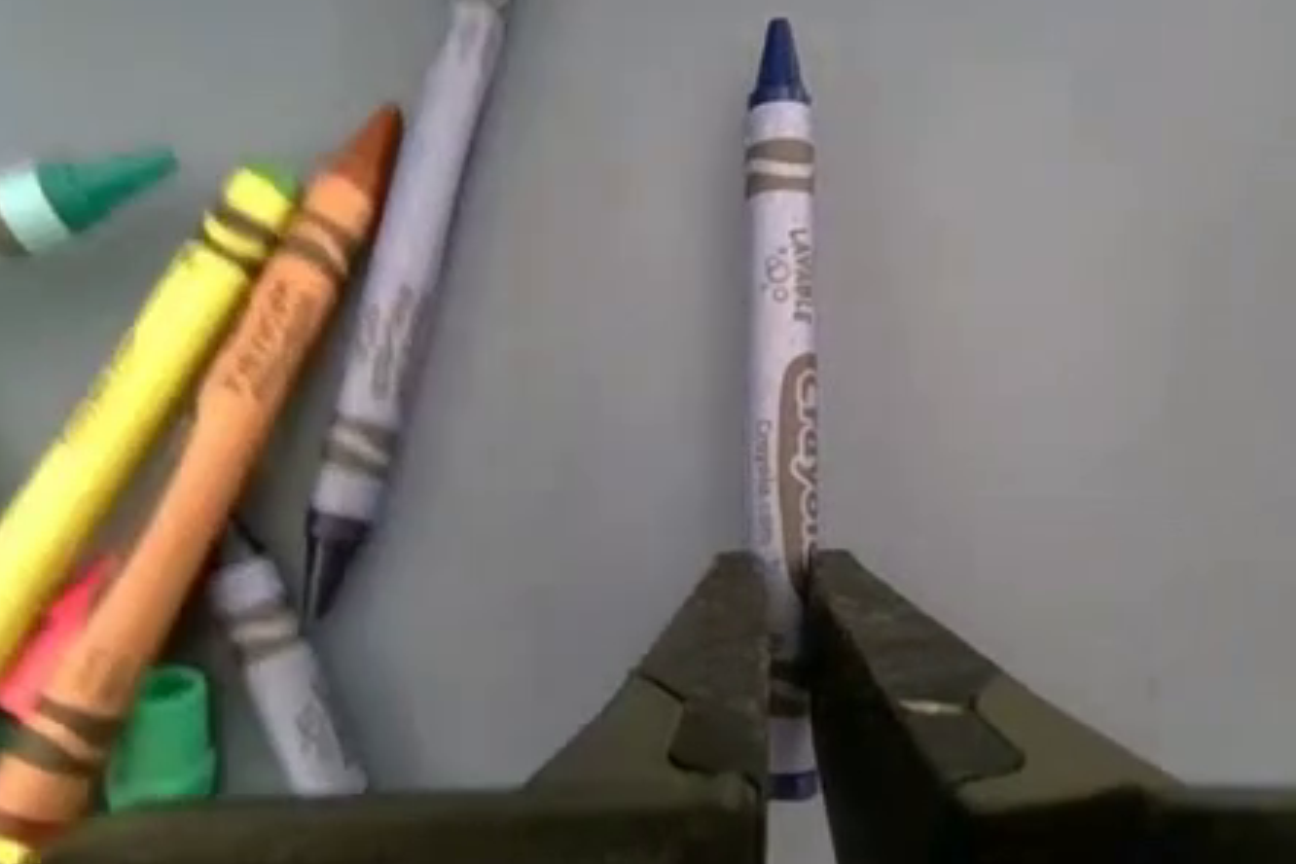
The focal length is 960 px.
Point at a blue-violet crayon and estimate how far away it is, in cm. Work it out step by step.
Pixel: (780, 281)
Endpoints: (777, 18), (788, 801)
Size in pixels = √((788 - 777)² + (801 - 18)²) = 783 px
Real size ≈ 9.4 cm
Depth = focal length · real size / size in pixels = 960 · 9.4 / 783 = 11.5 cm
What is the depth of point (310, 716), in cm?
11.5
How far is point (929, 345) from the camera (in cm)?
13.3
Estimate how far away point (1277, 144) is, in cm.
14.2
